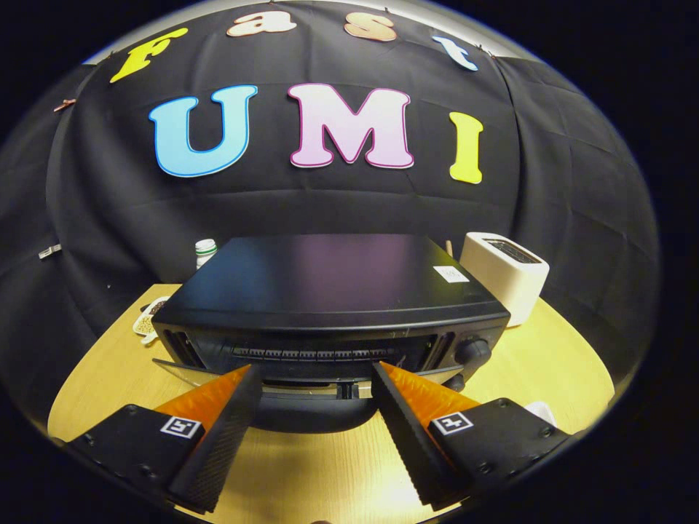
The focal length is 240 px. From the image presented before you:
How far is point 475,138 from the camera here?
67.9 cm

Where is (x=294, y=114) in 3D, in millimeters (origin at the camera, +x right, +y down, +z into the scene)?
(-133, -471, 527)

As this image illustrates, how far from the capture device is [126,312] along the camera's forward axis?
422 millimetres

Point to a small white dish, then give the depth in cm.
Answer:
(146, 320), 37.5 cm

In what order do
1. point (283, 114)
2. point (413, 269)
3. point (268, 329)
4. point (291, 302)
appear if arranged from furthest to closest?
1. point (283, 114)
2. point (413, 269)
3. point (291, 302)
4. point (268, 329)

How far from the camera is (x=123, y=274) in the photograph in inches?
19.85

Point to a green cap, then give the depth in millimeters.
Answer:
(204, 251), 386 millimeters

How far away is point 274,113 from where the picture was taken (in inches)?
20.08

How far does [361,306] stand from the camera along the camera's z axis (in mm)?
195

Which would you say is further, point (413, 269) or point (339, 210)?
point (339, 210)

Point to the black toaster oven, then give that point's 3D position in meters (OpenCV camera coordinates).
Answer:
(320,291), at (-0.027, 0.031, 0.215)

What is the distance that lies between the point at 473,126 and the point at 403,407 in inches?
38.39

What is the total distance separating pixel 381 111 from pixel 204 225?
25.87 inches

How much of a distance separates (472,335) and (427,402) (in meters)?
0.127

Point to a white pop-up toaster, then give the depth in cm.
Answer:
(505, 276), 39.6 cm

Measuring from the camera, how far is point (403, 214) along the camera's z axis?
2.421ft

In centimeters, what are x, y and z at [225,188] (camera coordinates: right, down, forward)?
(-33.6, -23.9, 57.0)

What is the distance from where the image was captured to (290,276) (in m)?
0.239

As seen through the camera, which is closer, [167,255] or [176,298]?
[176,298]

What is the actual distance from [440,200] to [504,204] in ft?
1.190

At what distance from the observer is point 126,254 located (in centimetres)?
50.1
